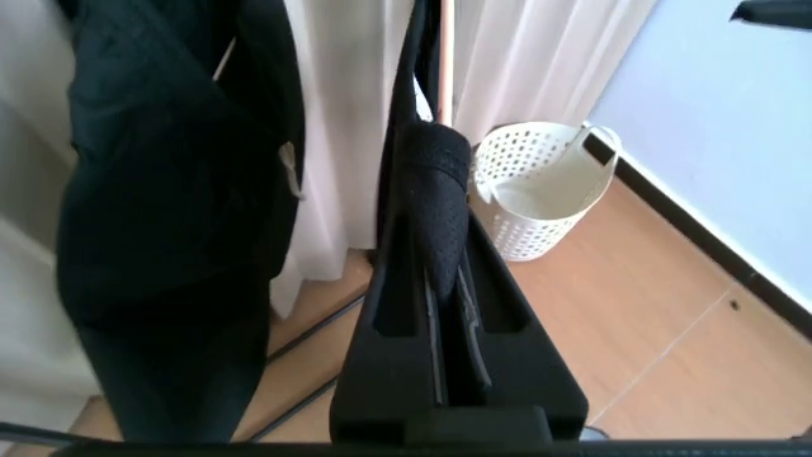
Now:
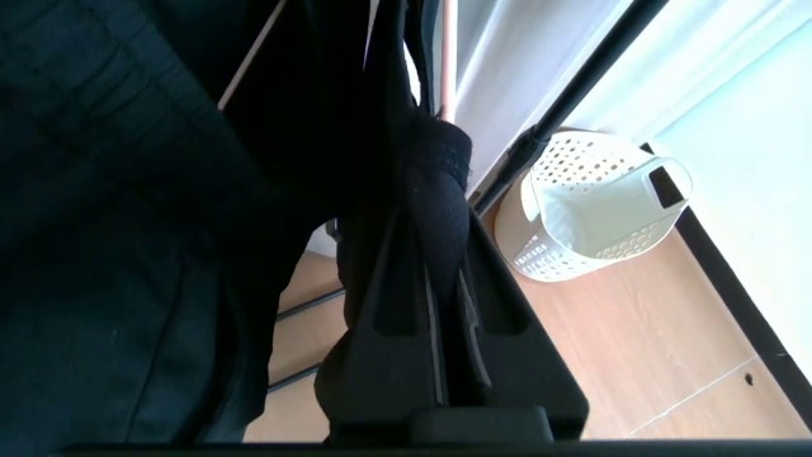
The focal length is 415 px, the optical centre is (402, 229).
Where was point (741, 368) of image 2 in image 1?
[725, 297]
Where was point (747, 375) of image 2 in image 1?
[732, 302]
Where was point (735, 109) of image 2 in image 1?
[639, 76]
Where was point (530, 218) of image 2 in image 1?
[490, 202]
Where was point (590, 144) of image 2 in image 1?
[527, 133]
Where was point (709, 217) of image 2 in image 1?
[654, 172]
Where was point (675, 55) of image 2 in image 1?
[560, 41]
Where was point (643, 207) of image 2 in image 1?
[588, 172]
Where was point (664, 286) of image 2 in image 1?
[634, 241]
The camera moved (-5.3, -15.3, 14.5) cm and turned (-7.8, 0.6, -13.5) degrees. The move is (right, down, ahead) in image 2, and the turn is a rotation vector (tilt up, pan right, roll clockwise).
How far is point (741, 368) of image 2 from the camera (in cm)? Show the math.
Match in image 1: (725, 297)
Lens distortion: small
Without the rotation = (725, 297) rotated by (7.8, -0.6, 13.5) degrees = (693, 310)
Shift in y = 310 - 368 = -58 px
Pixels from centre = 310 - 229 = 81 px
Depth = (focal length × move down - pixels from centre × move ahead) / shift = (415 × (-15.3) - 81 × 14.5) / (-58) = (-6349.5 - 1174.5) / (-58) = -7524 / (-58) = 129.7 cm
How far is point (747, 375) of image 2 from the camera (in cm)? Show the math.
Match in image 1: (732, 302)
Lens distortion: small
Without the rotation = (732, 302) rotated by (7.8, -0.6, 13.5) degrees = (698, 316)
Shift in y = 316 - 375 = -59 px
Pixels from centre = 316 - 229 = 87 px
Depth = (focal length × move down - pixels from centre × move ahead) / shift = (415 × (-15.3) - 87 × 14.5) / (-59) = (-6349.5 - 1261.5) / (-59) = -7611 / (-59) = 129.0 cm
